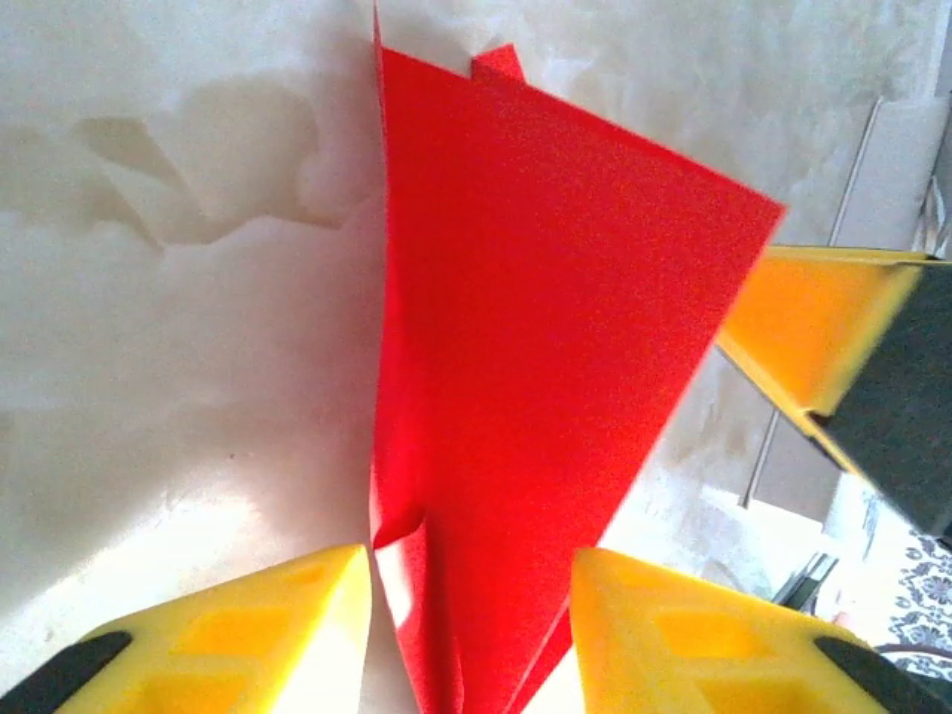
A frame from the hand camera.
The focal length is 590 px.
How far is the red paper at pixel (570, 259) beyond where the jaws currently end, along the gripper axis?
1.0 in
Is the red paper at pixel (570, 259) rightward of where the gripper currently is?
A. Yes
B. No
A
